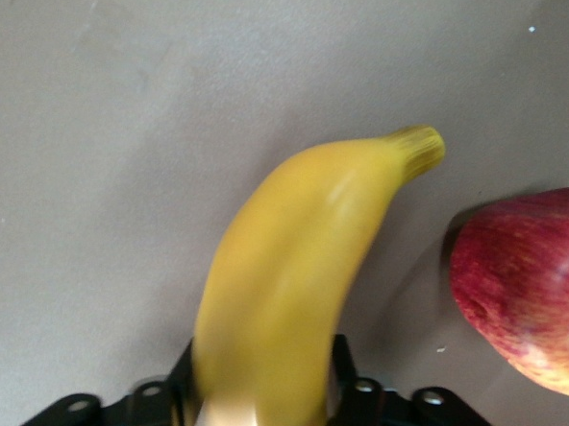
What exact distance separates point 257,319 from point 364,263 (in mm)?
65

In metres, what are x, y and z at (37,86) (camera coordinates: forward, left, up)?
(0.139, 0.092, 0.047)

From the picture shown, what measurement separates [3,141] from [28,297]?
64mm

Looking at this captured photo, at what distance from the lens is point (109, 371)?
165mm

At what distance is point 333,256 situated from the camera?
4.66 inches

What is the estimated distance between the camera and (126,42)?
13.8 cm

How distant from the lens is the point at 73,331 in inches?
6.29

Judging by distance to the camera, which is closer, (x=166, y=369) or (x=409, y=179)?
(x=409, y=179)

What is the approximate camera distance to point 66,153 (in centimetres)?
14.5

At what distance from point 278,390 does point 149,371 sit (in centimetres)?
8.1

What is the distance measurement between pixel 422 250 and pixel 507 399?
93 millimetres

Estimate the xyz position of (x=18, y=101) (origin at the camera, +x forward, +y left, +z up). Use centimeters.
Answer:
(14.0, 9.9, 4.2)

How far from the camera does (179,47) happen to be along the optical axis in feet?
0.46

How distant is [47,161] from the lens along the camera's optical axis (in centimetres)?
14.5

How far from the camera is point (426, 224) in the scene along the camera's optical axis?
160 mm

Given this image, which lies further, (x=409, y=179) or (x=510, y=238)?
(x=409, y=179)

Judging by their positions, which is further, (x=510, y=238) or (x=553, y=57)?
(x=553, y=57)

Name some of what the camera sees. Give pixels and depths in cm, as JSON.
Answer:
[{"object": "banana", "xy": [291, 269], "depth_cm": 11.6}, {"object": "apple", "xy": [534, 287], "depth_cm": 11.1}]
